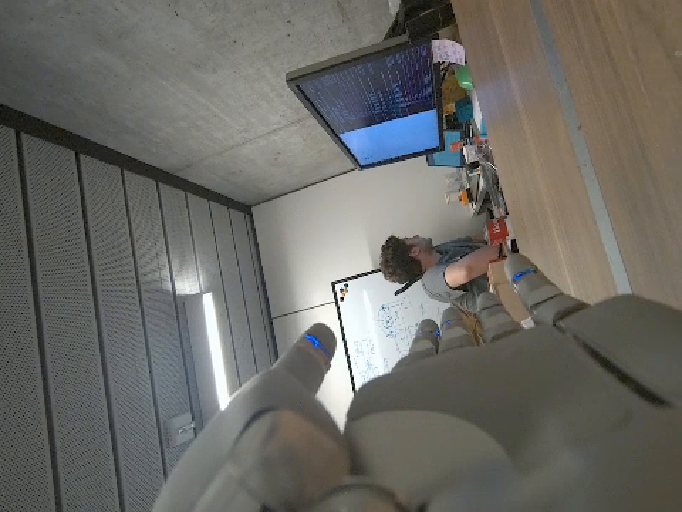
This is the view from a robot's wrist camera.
the point at <411, 78> depth (from camera) (m) = 0.846
closer to viewer the point at <73, 117> vs the point at <10, 461> = point at <10, 461>
the point at <318, 282> / the point at <73, 117> distance (m) = 1.537
camera depth of the point at <543, 224> (m) = 0.336
